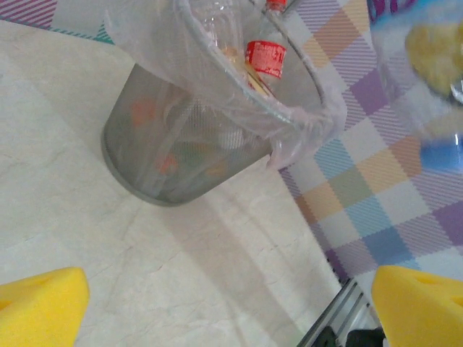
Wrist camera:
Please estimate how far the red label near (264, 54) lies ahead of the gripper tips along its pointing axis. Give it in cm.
38.5
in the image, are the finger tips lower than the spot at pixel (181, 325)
no
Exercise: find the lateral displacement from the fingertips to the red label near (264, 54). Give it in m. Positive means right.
0.055
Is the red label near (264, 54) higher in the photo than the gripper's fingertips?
yes
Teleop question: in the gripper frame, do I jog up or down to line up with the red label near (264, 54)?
up
